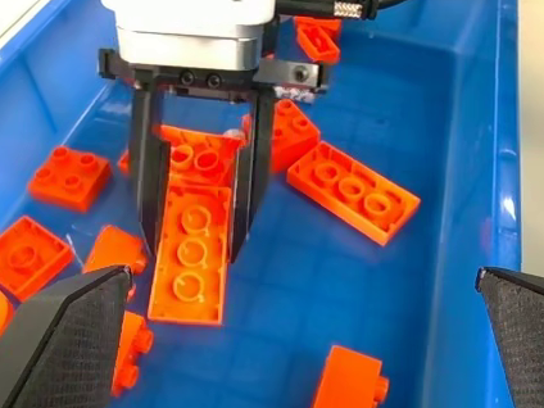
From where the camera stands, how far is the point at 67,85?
0.873 ft

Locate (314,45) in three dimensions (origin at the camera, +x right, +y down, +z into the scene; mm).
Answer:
(26, -96, 316)

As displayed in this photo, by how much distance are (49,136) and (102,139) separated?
2.7cm

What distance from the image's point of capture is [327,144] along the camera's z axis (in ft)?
0.910

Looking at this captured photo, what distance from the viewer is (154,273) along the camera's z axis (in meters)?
0.201

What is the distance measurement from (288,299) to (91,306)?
145mm

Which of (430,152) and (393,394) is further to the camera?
(430,152)

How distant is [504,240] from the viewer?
0.552ft

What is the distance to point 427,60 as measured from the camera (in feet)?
1.074

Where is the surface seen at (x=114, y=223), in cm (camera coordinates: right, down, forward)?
(-7.5, 1.0, 23.9)

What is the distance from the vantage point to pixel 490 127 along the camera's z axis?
20.8 centimetres

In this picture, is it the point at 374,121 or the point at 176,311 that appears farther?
the point at 374,121

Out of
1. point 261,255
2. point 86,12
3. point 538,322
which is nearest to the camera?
point 538,322

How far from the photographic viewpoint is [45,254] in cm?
21.3

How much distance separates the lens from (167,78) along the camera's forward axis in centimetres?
19.3

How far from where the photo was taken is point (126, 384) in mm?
184

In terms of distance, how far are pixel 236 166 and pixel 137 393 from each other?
9.9 centimetres

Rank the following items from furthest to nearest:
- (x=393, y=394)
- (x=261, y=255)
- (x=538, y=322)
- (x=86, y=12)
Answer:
(x=86, y=12) → (x=261, y=255) → (x=393, y=394) → (x=538, y=322)

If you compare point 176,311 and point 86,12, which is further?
point 86,12

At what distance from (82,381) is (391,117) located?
0.825 feet

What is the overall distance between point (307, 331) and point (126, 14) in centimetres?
13.6

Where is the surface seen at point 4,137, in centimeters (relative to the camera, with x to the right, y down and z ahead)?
(-12.1, -3.0, 22.7)

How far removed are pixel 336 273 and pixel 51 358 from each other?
0.569 ft
